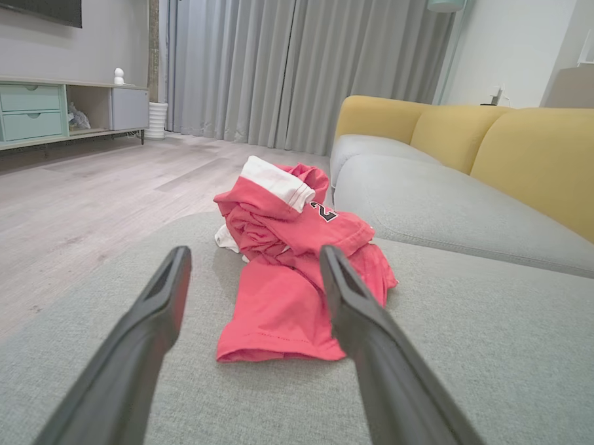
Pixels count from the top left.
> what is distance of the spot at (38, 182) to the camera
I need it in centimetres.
153.2
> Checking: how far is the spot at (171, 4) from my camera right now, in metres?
3.405
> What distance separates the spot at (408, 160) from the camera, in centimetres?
156.7
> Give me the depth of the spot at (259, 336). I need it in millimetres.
231
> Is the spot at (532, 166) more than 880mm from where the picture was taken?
Yep
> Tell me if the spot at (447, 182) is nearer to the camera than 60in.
Yep
